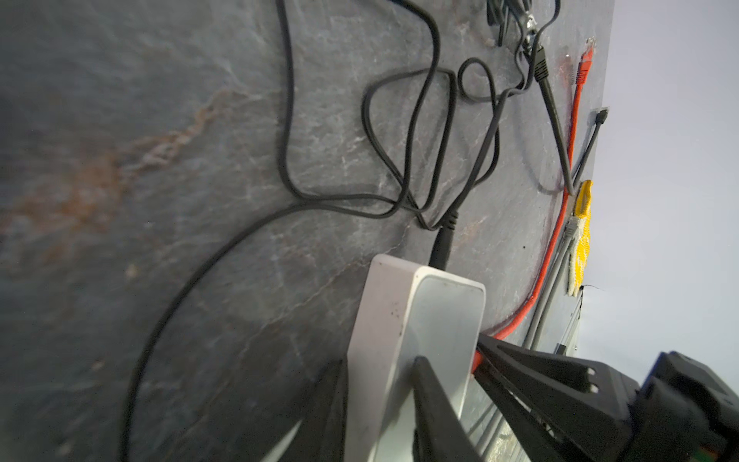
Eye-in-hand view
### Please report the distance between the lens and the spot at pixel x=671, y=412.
102 millimeters

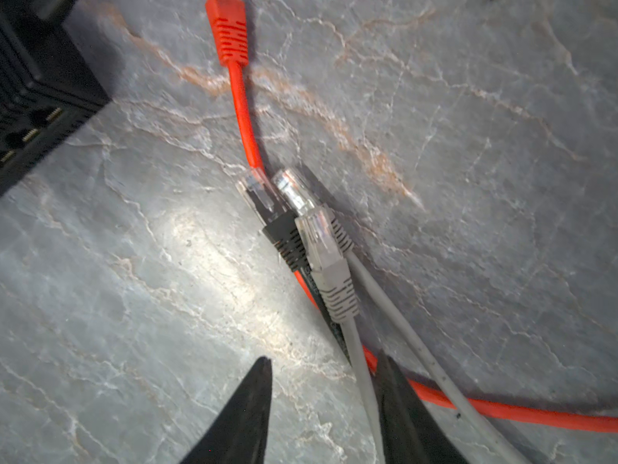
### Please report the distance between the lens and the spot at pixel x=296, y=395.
134 millimeters

